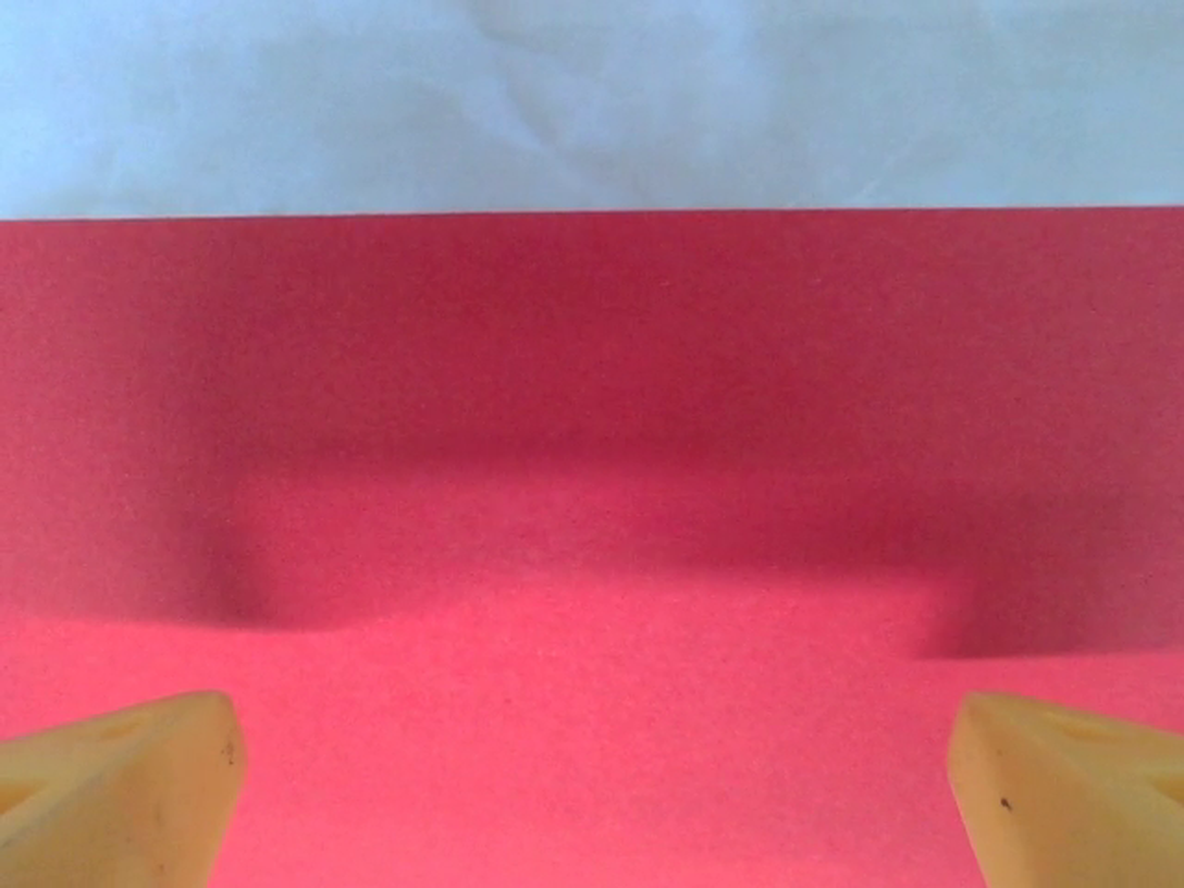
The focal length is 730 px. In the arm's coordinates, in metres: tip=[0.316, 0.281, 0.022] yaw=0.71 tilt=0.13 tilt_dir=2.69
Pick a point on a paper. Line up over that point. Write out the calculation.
Paper: pixel (187, 106)
Spot straight below the gripper: (601, 661)
Offset right in the picture ≈ -0.047 m
Offset up in the picture ≈ 0.074 m
Picture right, in the arm's axes = (cos(yaw), sin(yaw)) = (cos(0.71), sin(0.71)) = (0.758, 0.652)
Picture up, in the arm's axes = (-sin(yaw), cos(yaw)) = (-0.652, 0.758)
Move = offset right × picture right + offset up × picture up = -0.047 × (0.758, 0.652) + 0.074 × (-0.652, 0.758) = (-0.084, 0.025) m
Goal = tip + move = (0.316, 0.281) + (-0.084, 0.025) = (0.232, 0.306) m
Distance to move = √((-0.084)² + 0.025²) = 0.088 m
Lined up before the move (within 0.02 m)? 0.088 ≥ 0.02, so no
